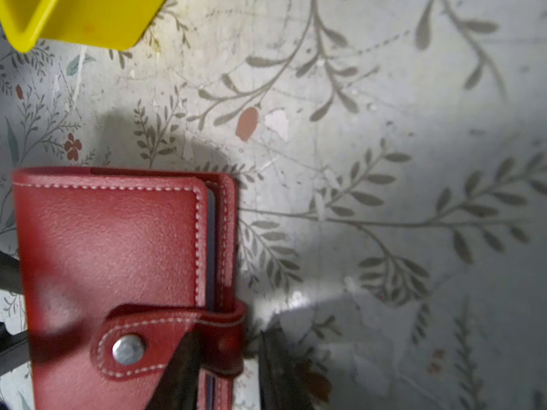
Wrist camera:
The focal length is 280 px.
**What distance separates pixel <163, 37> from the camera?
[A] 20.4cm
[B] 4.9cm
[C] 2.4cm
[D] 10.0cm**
D

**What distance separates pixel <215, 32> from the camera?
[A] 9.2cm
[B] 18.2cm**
A

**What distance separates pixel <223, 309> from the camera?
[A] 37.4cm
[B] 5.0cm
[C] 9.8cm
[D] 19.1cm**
C

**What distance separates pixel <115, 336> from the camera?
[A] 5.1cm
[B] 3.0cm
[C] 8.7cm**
C

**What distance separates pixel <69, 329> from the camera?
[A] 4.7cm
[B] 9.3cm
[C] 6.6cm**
B

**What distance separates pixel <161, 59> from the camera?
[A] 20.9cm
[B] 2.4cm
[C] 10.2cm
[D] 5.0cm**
C

